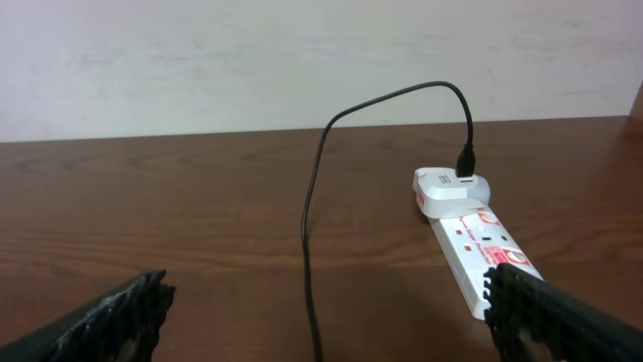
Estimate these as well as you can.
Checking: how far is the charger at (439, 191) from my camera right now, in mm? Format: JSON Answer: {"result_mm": 329}
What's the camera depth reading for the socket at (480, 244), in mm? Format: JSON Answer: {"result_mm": 301}
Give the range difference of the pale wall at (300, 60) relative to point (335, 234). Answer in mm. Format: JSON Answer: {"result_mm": 197}
